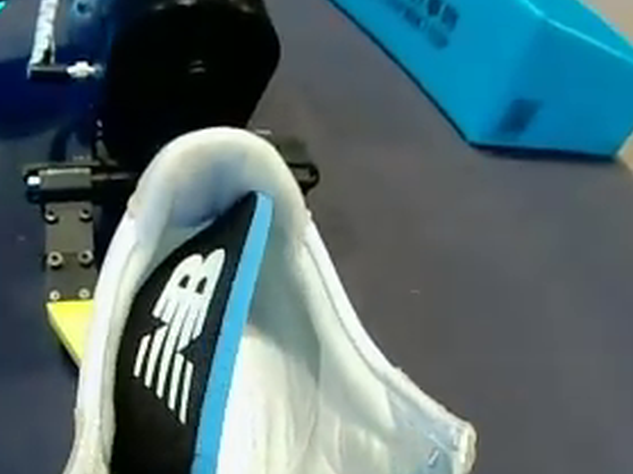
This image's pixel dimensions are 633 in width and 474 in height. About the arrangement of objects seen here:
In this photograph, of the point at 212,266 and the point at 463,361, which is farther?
the point at 463,361

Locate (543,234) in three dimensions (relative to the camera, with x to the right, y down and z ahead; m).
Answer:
(0.191, -0.010, 0.370)

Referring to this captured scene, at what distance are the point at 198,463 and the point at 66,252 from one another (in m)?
0.111

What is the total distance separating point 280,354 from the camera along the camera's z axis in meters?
0.153

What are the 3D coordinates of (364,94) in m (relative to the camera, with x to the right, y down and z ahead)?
(0.046, -0.127, 0.414)

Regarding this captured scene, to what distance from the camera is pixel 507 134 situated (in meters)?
0.418

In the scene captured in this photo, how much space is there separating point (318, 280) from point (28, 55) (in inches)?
14.03

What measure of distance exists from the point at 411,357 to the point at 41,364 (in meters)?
0.189

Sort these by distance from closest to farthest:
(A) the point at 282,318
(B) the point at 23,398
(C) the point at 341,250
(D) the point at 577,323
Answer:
(A) the point at 282,318, (B) the point at 23,398, (C) the point at 341,250, (D) the point at 577,323

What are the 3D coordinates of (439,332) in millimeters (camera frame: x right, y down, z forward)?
(73, 52, 269)

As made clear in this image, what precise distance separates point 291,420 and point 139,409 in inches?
2.15

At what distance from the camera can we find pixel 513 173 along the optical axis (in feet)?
1.356

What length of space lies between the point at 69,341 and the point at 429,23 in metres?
0.421

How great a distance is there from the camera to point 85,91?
1.051ft

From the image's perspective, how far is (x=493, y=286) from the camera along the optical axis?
0.308 meters

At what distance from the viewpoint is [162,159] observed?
0.413ft

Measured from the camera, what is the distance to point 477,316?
0.941ft

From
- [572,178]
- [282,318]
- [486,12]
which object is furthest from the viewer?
[572,178]

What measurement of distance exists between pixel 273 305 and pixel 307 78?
0.979 ft

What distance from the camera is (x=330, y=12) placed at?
53.1cm

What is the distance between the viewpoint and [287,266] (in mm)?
149

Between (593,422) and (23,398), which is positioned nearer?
(23,398)

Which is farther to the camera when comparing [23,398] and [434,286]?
[434,286]
